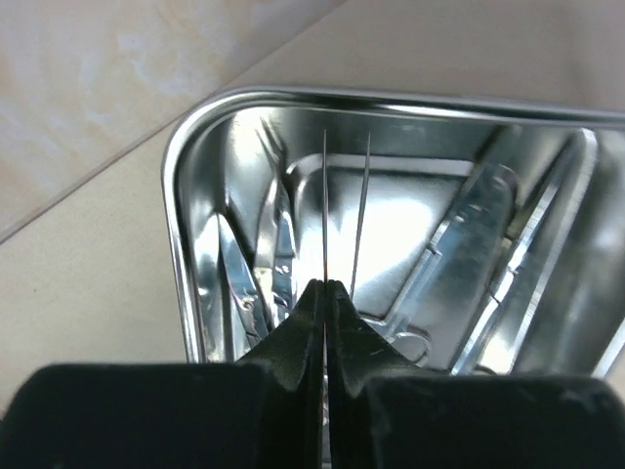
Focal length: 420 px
- Which one is deeper in the image, point <387, 162> or point <343, 271>?
- Point <343, 271>.
- From where the camera sits, does point <415, 94> lie nearer than point <201, 261>?
- Yes.
- How much is the distance from point <387, 162> to point <415, 94>, in millimetres?
- 28 mm.
- Range to point <543, 38>, in millimetres?
- 141 mm.
- How far would I have to move to get from point <543, 38> to point <564, 302> in a straight line, in millimetres?
- 109 mm.
- Find the distance between point <238, 143> and the camera. Give it in millimetres.
- 160 mm.
- what depth is point <564, 302> at
Give it in millimetres.
- 180 mm.
